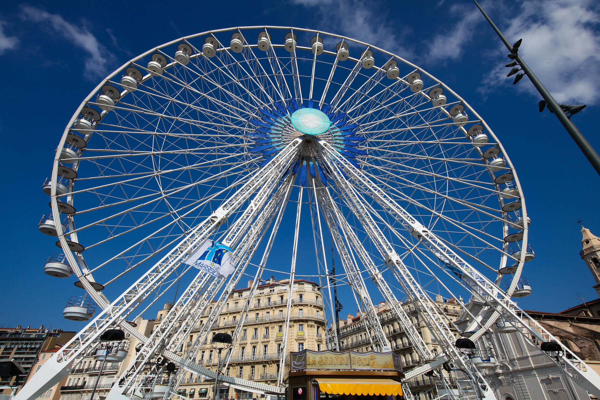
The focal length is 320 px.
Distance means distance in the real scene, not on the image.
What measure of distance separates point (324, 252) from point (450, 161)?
32.4ft

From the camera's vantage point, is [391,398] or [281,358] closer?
[391,398]

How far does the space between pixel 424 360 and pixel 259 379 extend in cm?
2487

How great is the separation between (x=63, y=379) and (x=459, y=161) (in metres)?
65.5

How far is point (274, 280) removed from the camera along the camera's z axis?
4878cm

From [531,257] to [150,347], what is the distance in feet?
66.1

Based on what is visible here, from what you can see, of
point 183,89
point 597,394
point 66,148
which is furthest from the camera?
point 183,89

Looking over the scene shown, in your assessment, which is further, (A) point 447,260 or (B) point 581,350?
(B) point 581,350

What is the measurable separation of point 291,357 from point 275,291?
30655mm

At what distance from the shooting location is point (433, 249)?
1700cm

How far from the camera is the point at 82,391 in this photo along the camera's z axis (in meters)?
46.0

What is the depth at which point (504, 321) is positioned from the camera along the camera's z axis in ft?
51.1

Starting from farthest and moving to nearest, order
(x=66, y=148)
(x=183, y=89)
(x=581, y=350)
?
1. (x=581, y=350)
2. (x=183, y=89)
3. (x=66, y=148)

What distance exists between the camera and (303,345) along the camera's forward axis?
38.4m

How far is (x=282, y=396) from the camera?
1817 cm

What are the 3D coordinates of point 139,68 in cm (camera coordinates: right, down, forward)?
(-939, -767, 1867)

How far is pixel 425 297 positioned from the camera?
17281 millimetres

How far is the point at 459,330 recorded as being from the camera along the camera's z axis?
101ft

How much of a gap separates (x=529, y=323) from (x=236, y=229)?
1023 inches

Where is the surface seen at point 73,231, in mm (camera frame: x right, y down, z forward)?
(-10751, 1512, 15148)

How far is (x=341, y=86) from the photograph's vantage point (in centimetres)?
2255

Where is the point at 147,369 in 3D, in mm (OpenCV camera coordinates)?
(-18312, 20318, 38250)

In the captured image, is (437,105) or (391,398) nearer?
(391,398)
